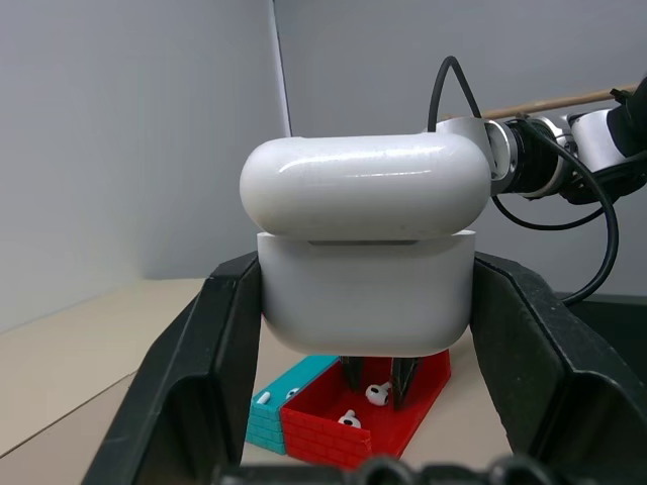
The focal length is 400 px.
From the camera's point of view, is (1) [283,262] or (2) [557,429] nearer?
(2) [557,429]

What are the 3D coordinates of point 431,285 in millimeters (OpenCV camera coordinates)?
(23, 9, 86)

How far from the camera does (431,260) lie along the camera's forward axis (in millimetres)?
86

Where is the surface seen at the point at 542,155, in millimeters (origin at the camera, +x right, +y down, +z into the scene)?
(184, -75, 332)

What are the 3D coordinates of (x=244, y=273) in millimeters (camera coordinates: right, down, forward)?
(-17, 6, 84)

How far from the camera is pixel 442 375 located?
0.336 m

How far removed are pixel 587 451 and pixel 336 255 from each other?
0.183ft

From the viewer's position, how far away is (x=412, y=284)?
0.087 m

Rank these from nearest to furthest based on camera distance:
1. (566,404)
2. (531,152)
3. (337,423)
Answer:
(566,404) < (337,423) < (531,152)

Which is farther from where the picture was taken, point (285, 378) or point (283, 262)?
point (285, 378)

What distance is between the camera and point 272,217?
0.079 meters

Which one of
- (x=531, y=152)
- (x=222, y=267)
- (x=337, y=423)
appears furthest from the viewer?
(x=531, y=152)

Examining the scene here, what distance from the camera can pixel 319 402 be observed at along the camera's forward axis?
0.307 metres

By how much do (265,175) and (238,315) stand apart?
0.027 m

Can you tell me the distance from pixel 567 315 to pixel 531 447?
0.075 ft

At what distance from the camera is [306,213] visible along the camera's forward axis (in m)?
0.078

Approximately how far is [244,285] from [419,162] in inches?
1.64

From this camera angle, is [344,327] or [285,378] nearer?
[344,327]

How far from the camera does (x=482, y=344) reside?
3.33 inches

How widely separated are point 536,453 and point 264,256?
64mm

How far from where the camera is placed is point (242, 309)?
7.6 centimetres

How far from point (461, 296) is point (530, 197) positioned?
0.328 m

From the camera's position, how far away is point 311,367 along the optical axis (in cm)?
38.5
